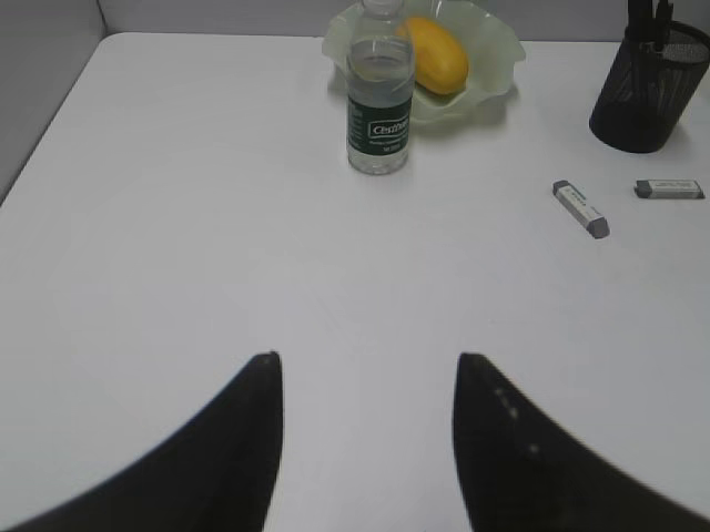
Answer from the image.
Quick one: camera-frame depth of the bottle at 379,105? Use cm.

46.4 centimeters

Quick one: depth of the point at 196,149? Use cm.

54.0 centimeters

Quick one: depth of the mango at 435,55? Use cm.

57.6 centimeters

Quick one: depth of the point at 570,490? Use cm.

6.9 centimeters

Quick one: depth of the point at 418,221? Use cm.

48.2 centimeters

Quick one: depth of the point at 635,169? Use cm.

53.6 centimeters

